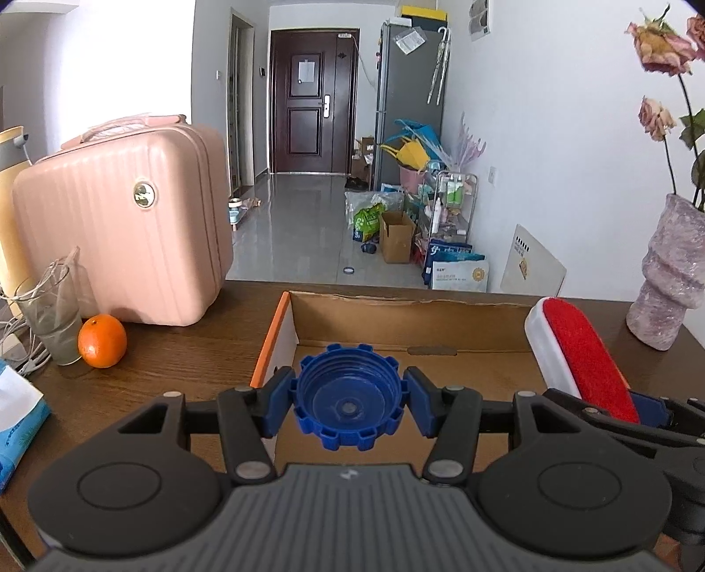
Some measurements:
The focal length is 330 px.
**Need to know the nearer one: the surface at x=495, y=50 or the blue screw cap seen at x=348, y=398.**
the blue screw cap seen at x=348, y=398

**Need to know the nearer one: the wooden table seen at x=185, y=352 or the surface at x=584, y=309.**
the wooden table seen at x=185, y=352

**Need to know the nearer one: the surface at x=482, y=384 or the surface at x=581, y=159.**
the surface at x=482, y=384

